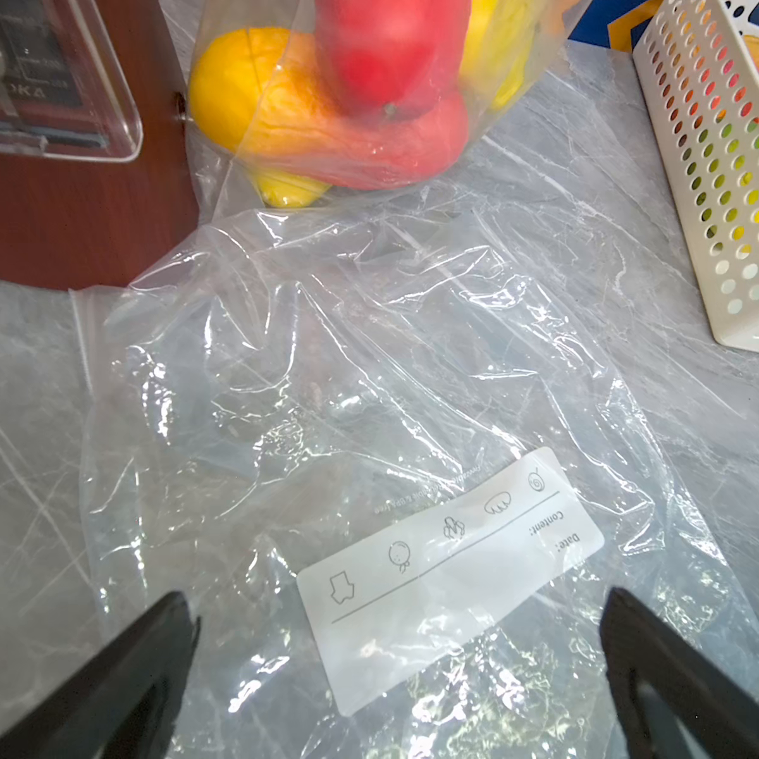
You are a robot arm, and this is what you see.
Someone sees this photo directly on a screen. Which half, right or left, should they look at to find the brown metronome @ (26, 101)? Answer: left
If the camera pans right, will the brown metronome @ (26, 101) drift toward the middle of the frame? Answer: no
